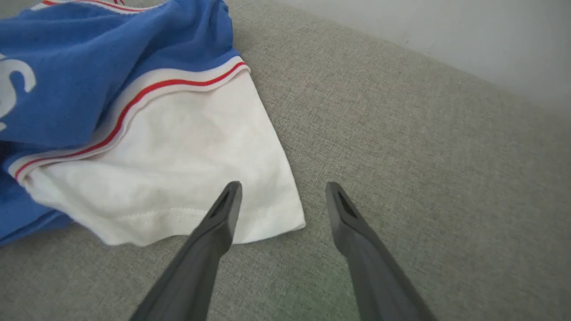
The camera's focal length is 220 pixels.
Question: Please verify whether the lens is less than 51 millimeters from the spot at pixel (x=87, y=196). Answer yes or no.
Answer: No

Question: From the camera, how far is the spot at pixel (x=502, y=29)?
Answer: From where the picture was taken, the spot at pixel (x=502, y=29) is about 237 millimeters away.

Question: Give me the range from the camera to the spot at pixel (x=322, y=87).
Answer: Along the camera's viewing axis, the spot at pixel (x=322, y=87) is 182 millimeters out.

Question: Is the distance from the camera to the spot at pixel (x=288, y=115) smaller than the distance from the camera to the spot at pixel (x=39, y=220)? Answer yes or no.
Answer: No

